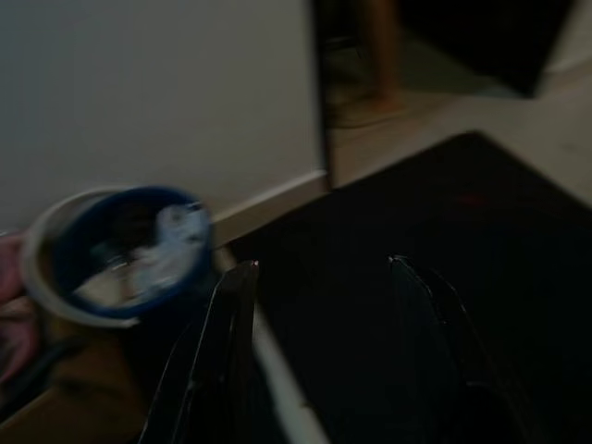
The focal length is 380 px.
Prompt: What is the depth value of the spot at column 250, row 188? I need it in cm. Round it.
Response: About 95 centimeters.

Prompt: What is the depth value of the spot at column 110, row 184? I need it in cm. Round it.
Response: About 80 centimeters.

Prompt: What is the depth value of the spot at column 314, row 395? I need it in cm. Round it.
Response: About 78 centimeters.

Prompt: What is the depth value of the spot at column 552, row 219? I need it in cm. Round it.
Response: About 94 centimeters.

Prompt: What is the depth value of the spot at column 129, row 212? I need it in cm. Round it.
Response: About 77 centimeters.

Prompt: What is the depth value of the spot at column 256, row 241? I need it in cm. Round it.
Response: About 101 centimeters.

